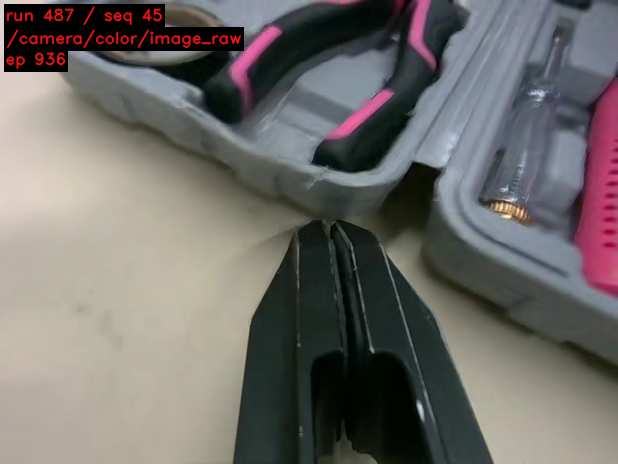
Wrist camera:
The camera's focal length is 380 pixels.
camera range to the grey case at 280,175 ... 0.095 meters.
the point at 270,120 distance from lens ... 0.115 meters.
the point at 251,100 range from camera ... 0.110 meters.
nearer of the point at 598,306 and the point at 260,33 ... The point at 598,306.
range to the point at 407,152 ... 0.094 meters.
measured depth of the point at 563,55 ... 0.135 meters.
